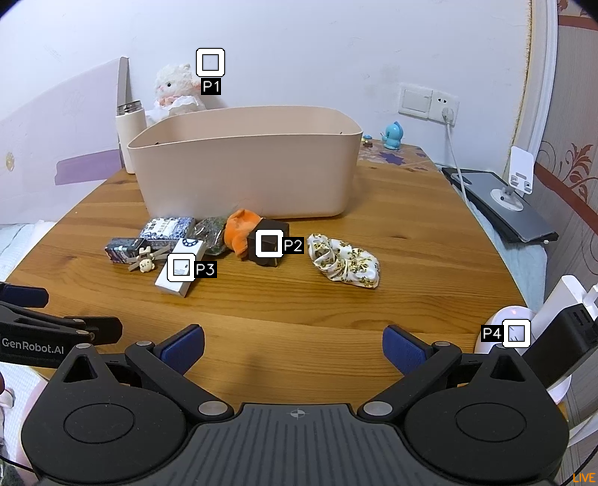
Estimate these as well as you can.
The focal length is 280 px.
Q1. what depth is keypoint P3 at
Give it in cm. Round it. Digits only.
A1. 26

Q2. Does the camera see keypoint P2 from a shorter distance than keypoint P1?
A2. yes

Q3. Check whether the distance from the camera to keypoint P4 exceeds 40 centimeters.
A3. no

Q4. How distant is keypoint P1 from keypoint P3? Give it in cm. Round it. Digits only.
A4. 65

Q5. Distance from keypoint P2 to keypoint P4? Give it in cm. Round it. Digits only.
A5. 26

